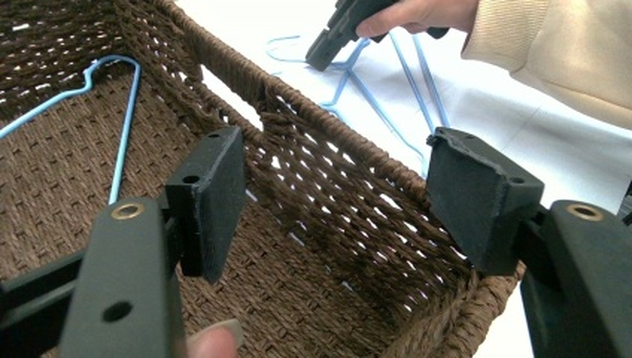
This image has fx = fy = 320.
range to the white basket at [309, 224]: not in the image
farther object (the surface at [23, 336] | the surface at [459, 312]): the surface at [459, 312]
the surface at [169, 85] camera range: 28 cm
